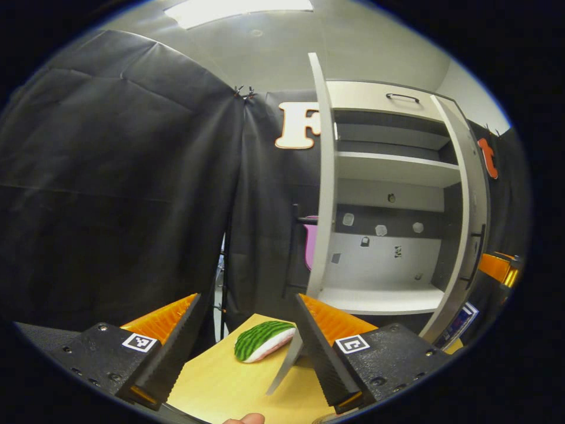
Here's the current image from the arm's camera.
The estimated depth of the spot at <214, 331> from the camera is 763 millimetres.
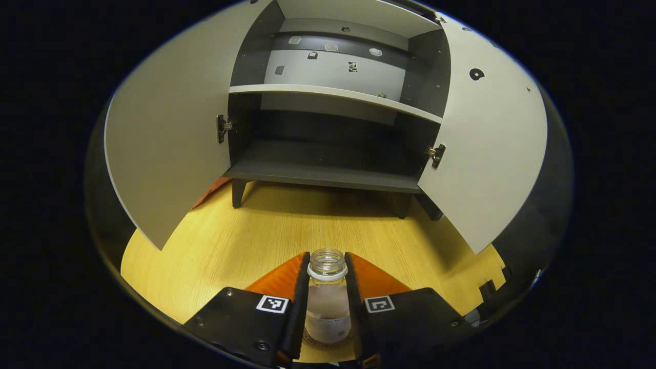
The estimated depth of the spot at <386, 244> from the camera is 343 millimetres.
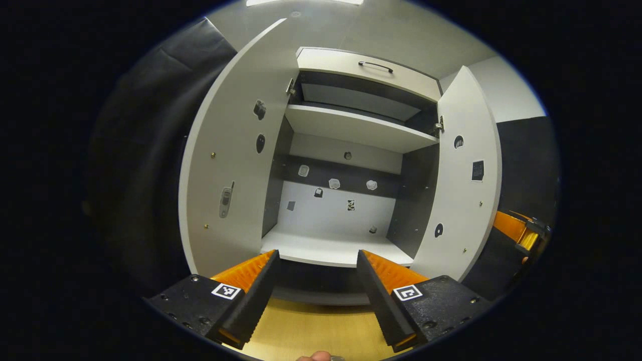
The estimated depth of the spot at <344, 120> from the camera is 414 millimetres.
